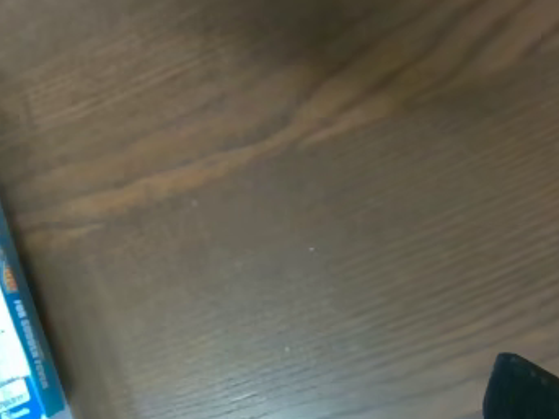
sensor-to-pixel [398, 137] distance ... 33 cm
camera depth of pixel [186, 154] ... 34 cm
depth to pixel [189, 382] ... 33 cm
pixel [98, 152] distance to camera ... 35 cm
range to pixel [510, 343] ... 32 cm
